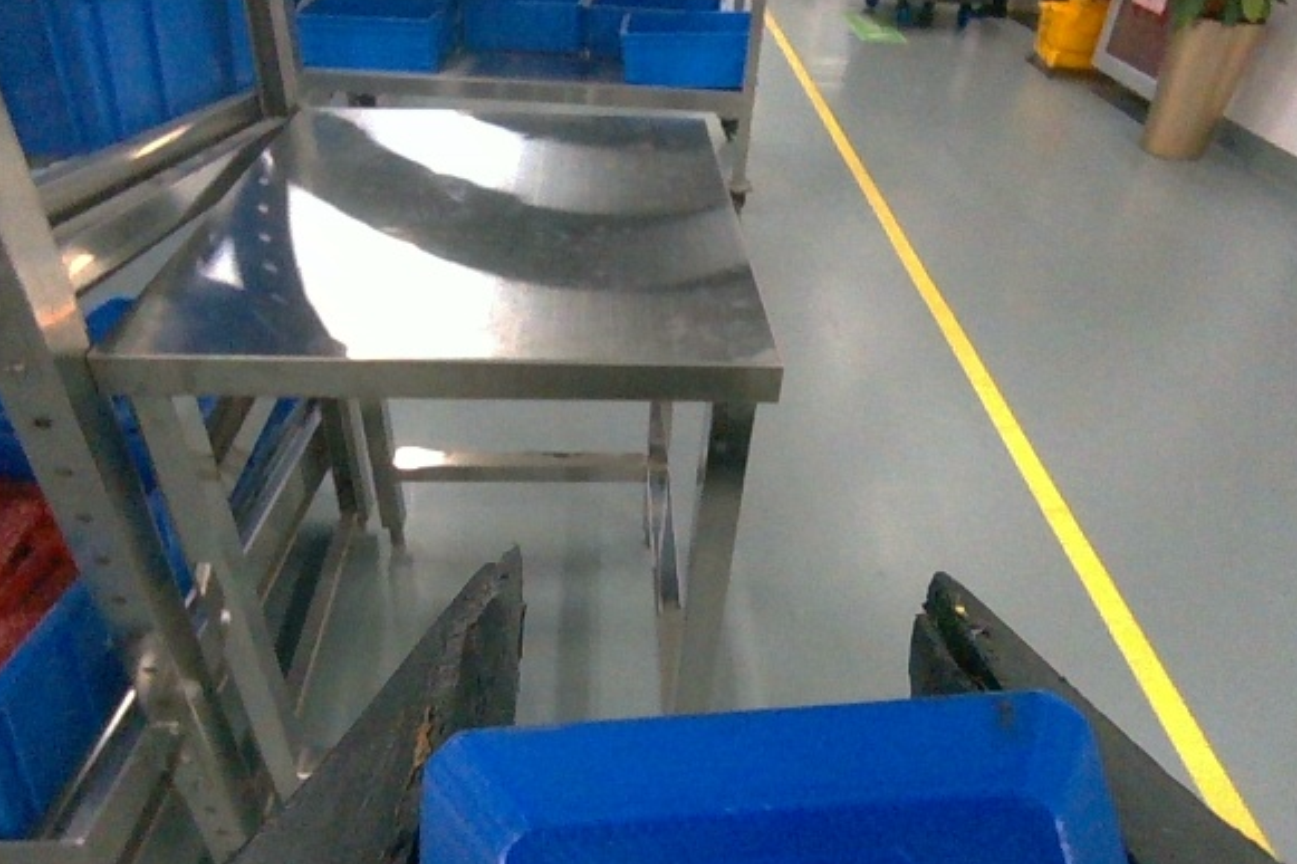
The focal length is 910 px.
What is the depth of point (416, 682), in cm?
7.9
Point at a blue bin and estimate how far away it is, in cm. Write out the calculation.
Location: (771, 820)
Endpoints: (423, 805), (1112, 805)
Size in the image = 1112 - 423 = 689 px
Actual size ≈ 4.6 cm
Depth = focal length * actual size / size in the image = 910 * 4.6 / 689 = 6.1 cm
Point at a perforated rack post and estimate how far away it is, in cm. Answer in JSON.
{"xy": [45, 409], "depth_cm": 66.7}
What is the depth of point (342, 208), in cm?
94.7
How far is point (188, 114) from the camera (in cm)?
101.6
